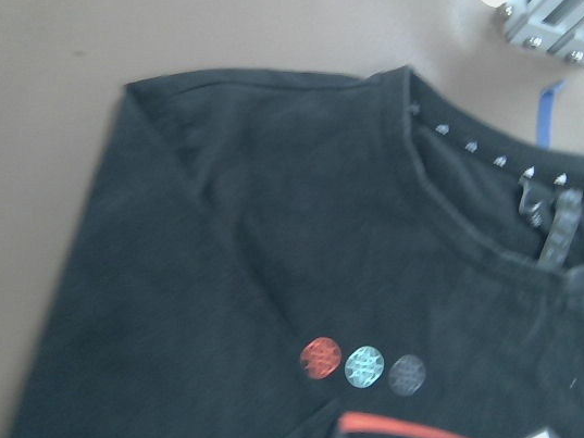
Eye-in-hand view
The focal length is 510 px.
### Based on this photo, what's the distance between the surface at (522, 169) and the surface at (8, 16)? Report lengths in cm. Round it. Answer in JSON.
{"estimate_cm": 30}

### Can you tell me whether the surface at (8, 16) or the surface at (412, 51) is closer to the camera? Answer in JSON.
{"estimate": "surface at (8, 16)"}

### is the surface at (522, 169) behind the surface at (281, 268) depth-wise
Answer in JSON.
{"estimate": true}

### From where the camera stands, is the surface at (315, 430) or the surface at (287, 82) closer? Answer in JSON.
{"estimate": "surface at (315, 430)"}

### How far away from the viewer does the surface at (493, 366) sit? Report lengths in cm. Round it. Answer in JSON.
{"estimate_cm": 27}

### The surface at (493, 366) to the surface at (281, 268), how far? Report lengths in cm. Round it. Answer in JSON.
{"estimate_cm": 13}

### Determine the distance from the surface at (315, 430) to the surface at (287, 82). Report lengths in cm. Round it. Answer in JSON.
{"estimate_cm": 19}

